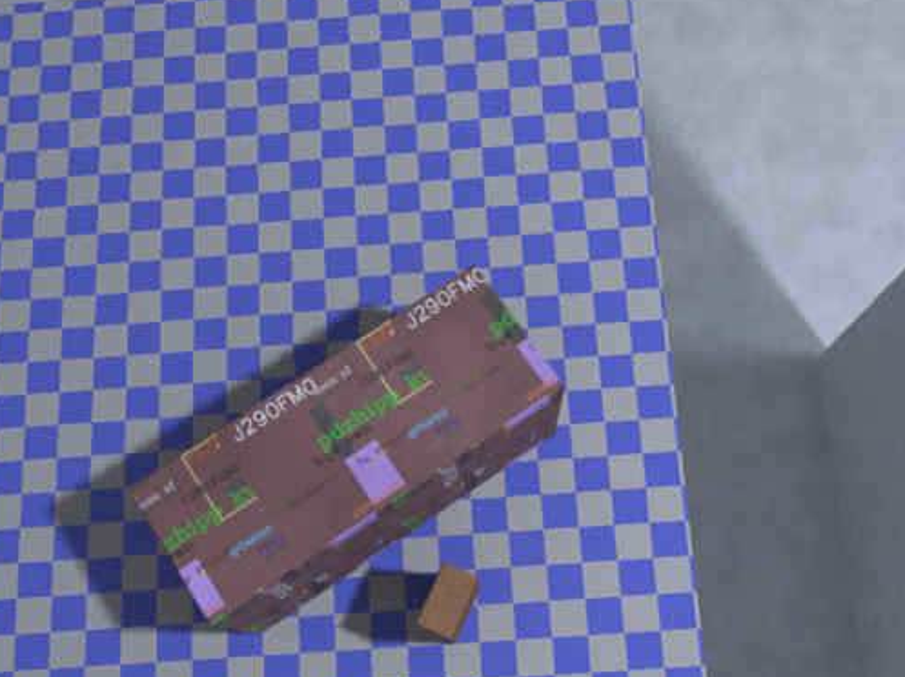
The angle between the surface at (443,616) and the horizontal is 0°.
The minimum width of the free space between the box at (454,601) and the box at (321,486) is 0.028 meters.
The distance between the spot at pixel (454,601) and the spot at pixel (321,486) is 0.075 meters.
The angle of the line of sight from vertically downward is 18°.
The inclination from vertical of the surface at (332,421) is 90°.
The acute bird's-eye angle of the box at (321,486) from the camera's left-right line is 34°.
